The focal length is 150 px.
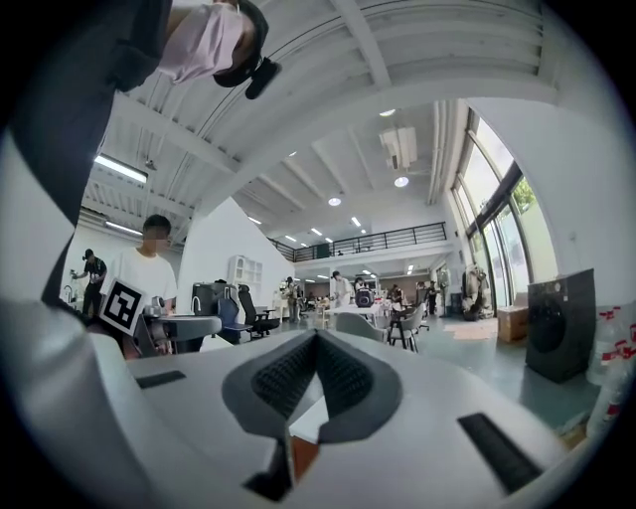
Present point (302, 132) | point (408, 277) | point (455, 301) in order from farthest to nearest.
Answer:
1. point (408, 277)
2. point (455, 301)
3. point (302, 132)

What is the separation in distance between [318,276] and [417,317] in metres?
5.89

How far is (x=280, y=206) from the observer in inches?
316.19

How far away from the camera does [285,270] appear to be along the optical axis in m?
5.71

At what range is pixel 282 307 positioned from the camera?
4929 mm

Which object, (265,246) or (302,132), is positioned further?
(265,246)

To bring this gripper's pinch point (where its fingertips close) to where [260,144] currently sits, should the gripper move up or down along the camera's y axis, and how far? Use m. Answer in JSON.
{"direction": "up", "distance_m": 1.364}

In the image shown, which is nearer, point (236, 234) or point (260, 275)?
point (236, 234)

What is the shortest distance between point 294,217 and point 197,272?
21.938 ft

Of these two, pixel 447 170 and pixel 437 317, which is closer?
pixel 447 170

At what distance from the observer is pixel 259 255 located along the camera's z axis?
4.68 metres

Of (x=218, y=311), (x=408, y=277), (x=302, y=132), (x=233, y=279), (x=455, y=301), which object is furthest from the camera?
(x=408, y=277)

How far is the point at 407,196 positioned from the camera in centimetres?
630.8

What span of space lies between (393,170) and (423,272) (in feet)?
17.30

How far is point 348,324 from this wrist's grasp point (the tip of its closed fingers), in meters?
1.20

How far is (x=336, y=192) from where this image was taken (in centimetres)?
739.3

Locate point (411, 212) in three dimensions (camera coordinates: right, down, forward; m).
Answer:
(4.242, -1.896, 6.130)

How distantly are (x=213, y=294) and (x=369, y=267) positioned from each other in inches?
259.50

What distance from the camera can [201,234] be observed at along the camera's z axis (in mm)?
2547

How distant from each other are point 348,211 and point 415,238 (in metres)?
3.56

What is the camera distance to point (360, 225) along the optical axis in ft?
25.86

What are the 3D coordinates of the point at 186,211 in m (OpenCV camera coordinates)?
(-2.918, -0.924, 2.574)

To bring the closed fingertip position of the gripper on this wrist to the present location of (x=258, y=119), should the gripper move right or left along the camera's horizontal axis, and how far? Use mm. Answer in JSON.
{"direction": "left", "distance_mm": 640}

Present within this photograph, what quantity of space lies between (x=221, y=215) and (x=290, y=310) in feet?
12.04

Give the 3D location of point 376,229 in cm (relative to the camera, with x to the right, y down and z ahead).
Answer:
(267.3, -115.0, 678.6)

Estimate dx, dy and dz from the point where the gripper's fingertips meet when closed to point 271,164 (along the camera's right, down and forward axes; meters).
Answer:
(-0.556, -1.100, 1.462)

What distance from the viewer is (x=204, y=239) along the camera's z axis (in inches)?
111.38
